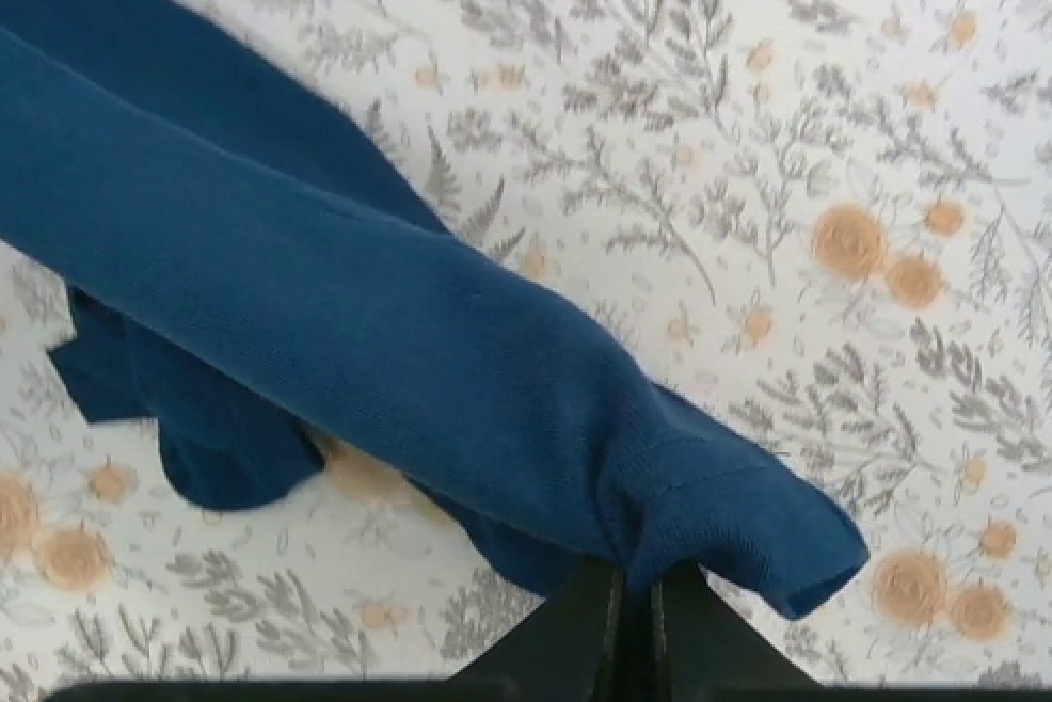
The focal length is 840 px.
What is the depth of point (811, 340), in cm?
43.4
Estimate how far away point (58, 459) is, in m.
0.39
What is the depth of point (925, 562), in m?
0.43
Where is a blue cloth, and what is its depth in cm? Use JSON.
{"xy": [265, 278], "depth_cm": 19.5}
